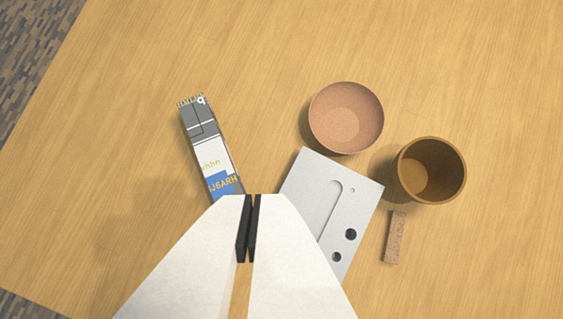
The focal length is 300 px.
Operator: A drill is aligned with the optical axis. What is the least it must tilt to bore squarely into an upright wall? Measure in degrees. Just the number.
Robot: 80
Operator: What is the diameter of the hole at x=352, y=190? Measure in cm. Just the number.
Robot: 0.7
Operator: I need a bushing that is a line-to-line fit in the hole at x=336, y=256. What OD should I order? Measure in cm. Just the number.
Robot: 1.2
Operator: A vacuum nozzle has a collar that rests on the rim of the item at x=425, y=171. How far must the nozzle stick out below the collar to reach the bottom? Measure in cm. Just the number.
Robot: 6.2
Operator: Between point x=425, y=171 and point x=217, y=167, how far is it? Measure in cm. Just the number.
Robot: 28.0
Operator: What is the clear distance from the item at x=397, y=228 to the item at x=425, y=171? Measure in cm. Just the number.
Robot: 2.1
